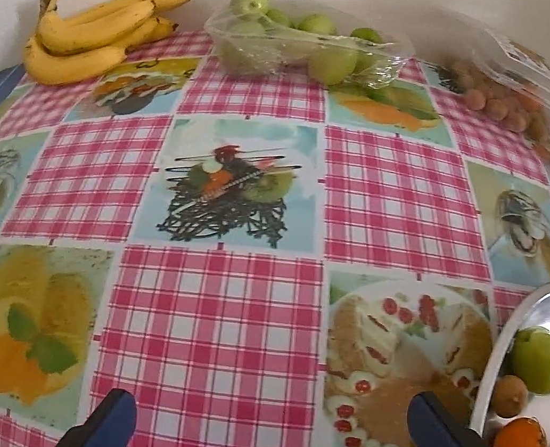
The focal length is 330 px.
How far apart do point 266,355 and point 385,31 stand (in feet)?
1.128

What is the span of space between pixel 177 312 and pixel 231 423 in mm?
68

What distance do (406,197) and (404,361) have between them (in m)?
0.120

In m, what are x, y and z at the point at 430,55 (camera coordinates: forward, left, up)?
(0.369, -0.205, 0.241)

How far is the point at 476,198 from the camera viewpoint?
23.7cm

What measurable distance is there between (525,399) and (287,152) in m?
0.233

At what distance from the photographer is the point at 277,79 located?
11.93 inches

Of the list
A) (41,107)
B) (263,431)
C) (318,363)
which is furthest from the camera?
(41,107)

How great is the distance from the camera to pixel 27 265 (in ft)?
0.608

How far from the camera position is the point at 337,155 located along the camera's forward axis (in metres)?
0.247

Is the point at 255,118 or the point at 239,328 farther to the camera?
the point at 255,118

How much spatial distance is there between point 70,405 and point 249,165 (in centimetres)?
19.7

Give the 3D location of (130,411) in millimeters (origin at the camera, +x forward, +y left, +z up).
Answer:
(87, 49, -59)

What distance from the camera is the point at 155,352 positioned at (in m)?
0.160

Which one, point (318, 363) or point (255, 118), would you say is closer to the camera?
point (318, 363)

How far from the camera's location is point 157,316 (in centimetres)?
17.1

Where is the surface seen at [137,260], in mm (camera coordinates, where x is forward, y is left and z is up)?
(191, 86, -21)

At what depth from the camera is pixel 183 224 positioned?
0.676ft

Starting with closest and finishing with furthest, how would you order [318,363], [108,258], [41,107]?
[318,363], [108,258], [41,107]

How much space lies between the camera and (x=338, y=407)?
0.149m

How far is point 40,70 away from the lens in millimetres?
302

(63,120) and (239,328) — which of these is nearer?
(239,328)

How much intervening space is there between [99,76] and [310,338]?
1.197 ft
